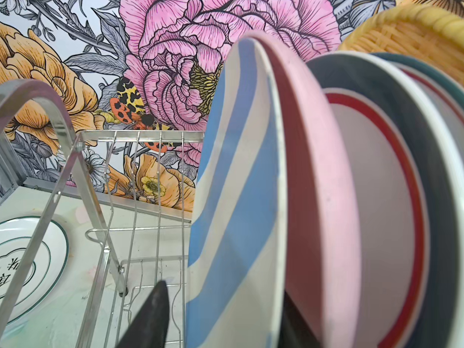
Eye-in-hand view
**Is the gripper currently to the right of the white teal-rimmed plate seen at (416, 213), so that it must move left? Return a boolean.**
False

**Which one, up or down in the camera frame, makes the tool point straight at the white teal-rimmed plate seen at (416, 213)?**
For the jaws to point directly at the white teal-rimmed plate seen at (416, 213), the camera frame direction is up.

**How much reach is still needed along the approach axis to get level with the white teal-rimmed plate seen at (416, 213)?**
The forward offset of the white teal-rimmed plate seen at (416, 213) from the gripper's fingertips along the approach axis is 1.6 centimeters.

